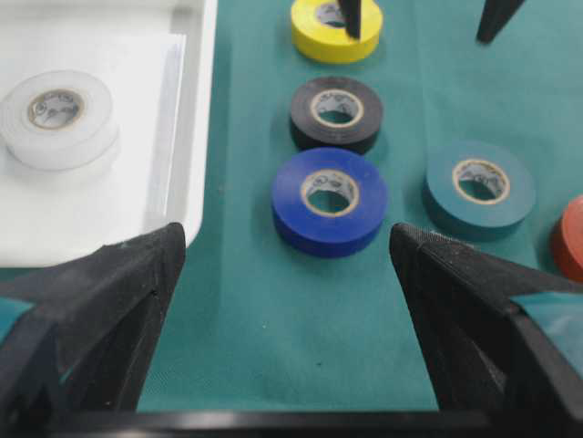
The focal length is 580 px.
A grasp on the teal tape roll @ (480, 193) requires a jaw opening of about seven centimetres.
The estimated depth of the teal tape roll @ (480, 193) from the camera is thirty-nine centimetres.
